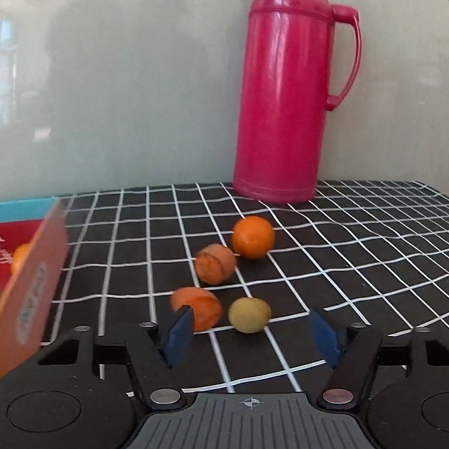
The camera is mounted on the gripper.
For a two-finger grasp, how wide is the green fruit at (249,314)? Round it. Approx. 3 cm.
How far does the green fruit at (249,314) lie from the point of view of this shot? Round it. Approx. 18 cm.
